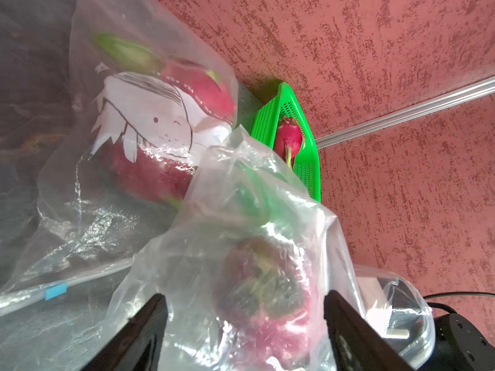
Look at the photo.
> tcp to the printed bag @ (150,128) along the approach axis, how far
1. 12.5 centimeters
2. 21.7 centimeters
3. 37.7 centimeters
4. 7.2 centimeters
1
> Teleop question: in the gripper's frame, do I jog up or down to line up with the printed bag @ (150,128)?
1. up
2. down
1
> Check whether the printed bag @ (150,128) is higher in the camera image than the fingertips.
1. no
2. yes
2
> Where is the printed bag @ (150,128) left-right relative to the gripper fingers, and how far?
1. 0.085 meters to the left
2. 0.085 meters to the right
1
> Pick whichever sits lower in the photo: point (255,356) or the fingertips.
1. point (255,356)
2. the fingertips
1
